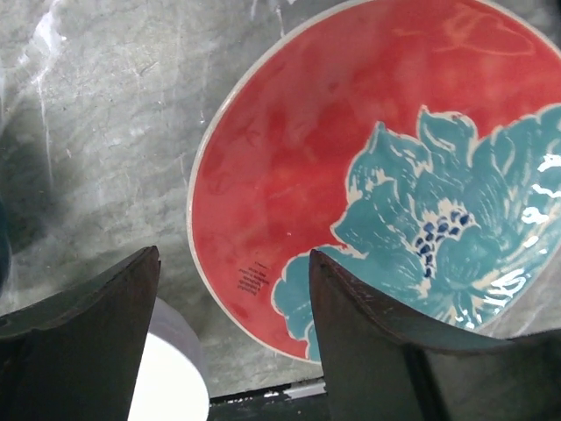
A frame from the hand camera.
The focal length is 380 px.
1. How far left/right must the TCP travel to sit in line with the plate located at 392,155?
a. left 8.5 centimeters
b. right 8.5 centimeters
b.
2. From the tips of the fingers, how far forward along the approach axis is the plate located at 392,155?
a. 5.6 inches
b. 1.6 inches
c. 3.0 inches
c.
